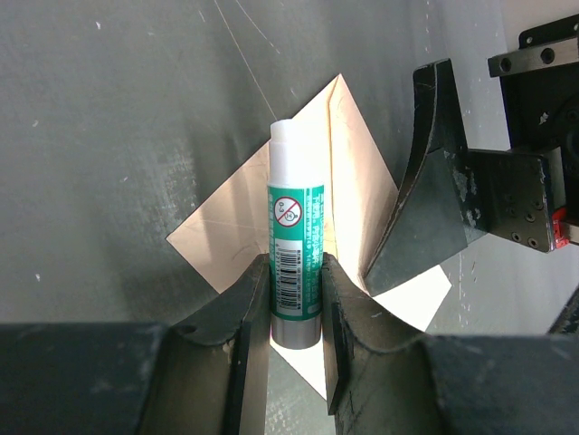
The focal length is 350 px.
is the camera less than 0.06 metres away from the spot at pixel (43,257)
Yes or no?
No.
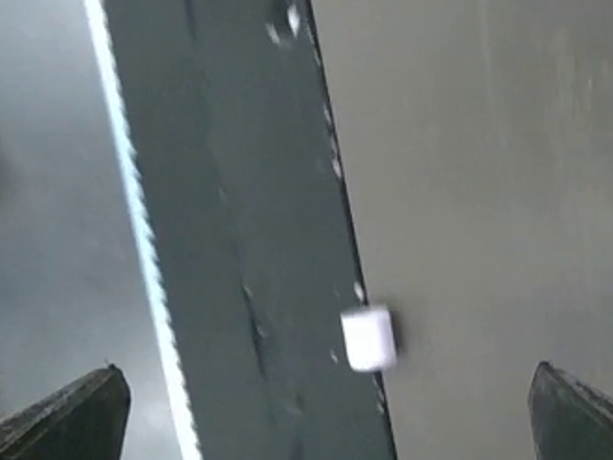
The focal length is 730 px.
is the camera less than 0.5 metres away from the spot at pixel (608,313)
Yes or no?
Yes.
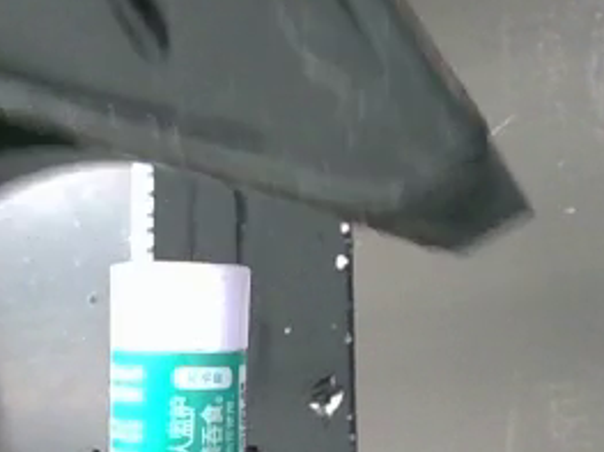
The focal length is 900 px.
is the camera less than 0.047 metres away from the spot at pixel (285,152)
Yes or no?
No.
